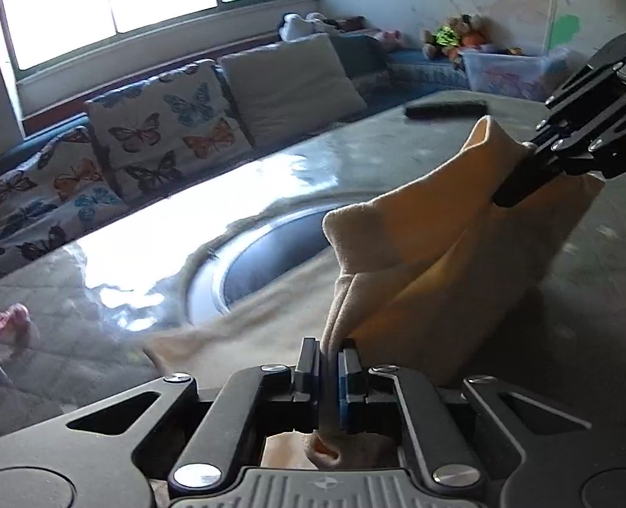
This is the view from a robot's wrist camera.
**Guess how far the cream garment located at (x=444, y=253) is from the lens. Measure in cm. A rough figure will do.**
17 centimeters

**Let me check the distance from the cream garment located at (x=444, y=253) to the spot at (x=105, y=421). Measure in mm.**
138 millimeters

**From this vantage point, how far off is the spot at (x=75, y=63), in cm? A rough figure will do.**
216 centimeters

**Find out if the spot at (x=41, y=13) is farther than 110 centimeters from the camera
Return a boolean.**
true

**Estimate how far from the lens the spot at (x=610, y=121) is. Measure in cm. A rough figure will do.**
18 centimeters

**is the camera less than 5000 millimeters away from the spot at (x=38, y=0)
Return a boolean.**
true

